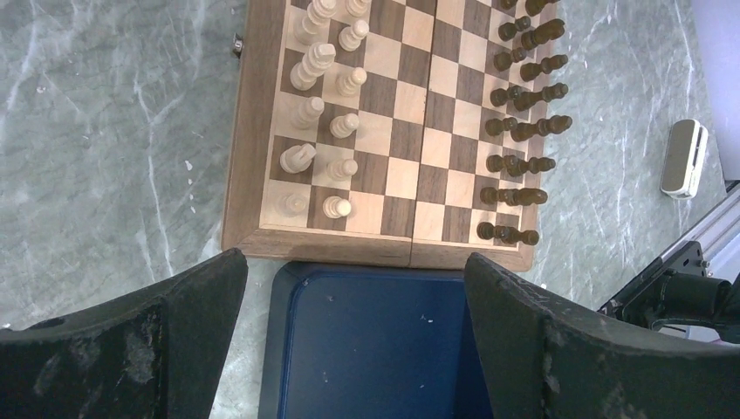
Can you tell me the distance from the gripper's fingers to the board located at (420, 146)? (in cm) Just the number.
18.1

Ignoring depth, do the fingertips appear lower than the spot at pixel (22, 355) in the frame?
no

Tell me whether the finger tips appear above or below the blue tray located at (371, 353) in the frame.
above

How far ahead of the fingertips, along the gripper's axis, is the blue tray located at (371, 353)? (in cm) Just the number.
2.7

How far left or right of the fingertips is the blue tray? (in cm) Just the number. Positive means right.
0.8

